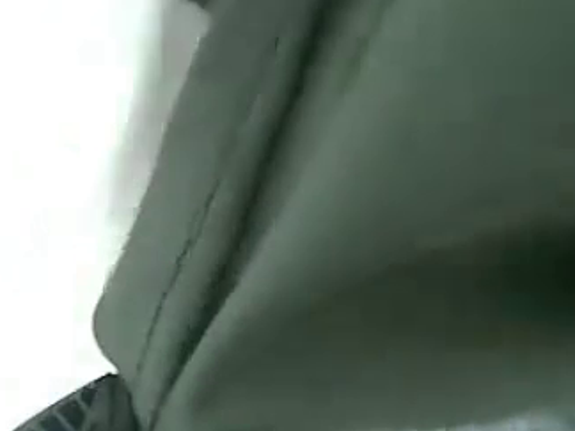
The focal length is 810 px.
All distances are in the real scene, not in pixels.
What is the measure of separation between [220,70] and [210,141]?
0.50 inches

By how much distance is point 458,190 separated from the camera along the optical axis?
0.459 ft

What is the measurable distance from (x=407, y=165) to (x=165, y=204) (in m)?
0.040

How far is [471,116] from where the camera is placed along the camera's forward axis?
13.8cm

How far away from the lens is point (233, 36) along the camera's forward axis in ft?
0.456

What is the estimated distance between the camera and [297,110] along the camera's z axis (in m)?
0.135

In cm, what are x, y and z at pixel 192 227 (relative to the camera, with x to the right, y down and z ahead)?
(-1.5, 0.2, 13.0)

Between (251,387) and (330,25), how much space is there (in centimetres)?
6.1

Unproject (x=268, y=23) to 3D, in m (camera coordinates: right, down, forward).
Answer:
(-0.003, -0.032, 0.139)

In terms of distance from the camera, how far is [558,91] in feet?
0.468

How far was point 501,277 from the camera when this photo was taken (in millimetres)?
147

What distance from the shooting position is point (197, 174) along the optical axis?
0.133 m

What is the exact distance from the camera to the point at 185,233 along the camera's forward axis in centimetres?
13.1

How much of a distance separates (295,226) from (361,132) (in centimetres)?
1.8

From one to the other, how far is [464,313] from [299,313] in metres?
0.031

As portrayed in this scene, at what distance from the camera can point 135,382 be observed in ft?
0.415

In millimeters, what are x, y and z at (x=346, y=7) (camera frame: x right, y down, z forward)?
(9, -34, 139)

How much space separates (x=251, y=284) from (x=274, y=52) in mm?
39
